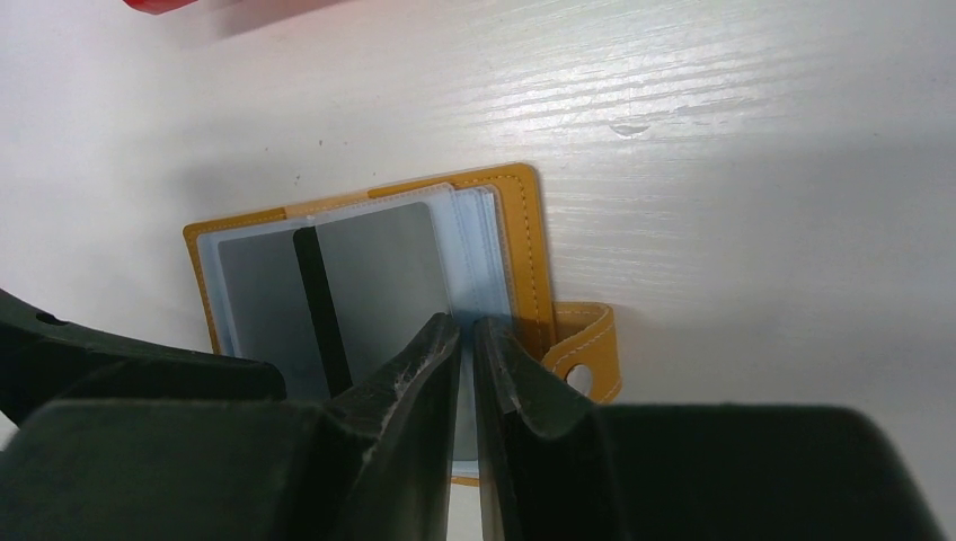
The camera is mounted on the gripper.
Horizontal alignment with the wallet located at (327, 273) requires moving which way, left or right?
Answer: Left.
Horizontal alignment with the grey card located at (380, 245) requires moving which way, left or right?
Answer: Left.
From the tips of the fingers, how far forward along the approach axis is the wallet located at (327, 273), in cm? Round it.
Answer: The wallet located at (327, 273) is 3cm ahead.
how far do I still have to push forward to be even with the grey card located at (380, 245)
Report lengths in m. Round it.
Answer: Approximately 0.03m.
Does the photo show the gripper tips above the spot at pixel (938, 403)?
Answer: Yes.
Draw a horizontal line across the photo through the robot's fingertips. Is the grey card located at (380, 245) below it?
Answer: No.
